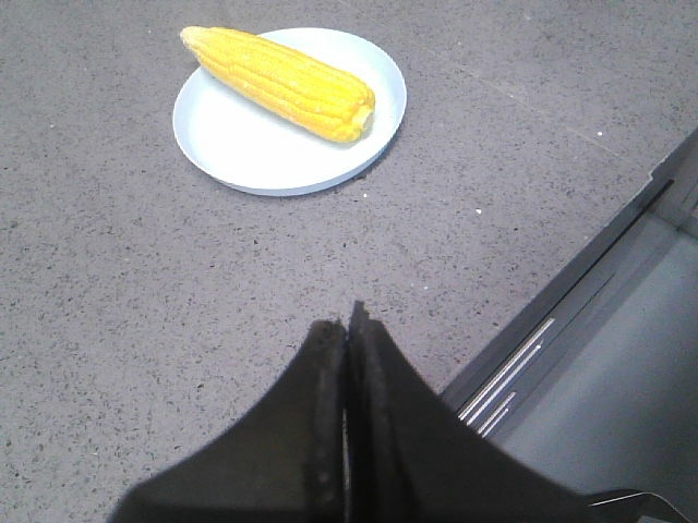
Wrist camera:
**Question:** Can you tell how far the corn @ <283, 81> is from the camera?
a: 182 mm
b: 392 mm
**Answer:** b

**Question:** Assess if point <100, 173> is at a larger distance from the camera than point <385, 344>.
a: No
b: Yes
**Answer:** b

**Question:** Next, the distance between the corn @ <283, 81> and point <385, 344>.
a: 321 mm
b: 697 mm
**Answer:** a

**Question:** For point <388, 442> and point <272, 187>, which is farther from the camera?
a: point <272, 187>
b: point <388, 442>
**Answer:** a

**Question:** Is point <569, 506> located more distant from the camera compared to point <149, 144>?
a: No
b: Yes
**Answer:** a

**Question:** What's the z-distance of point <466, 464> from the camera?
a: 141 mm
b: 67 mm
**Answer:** b

